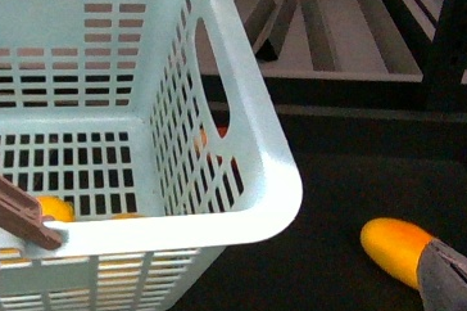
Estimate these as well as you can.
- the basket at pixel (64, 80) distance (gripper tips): 0.423 meters.
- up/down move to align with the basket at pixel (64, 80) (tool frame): Down: 0.130 meters.
